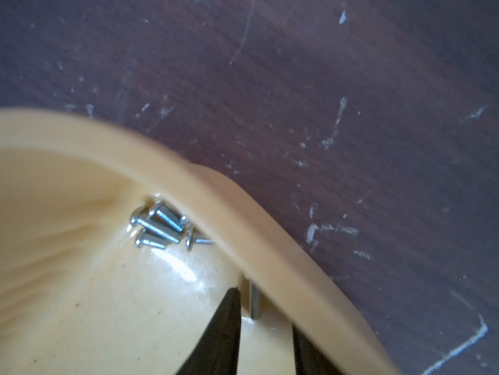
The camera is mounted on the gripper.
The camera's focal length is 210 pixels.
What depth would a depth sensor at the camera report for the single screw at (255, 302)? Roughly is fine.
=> I'd estimate 10 centimetres.
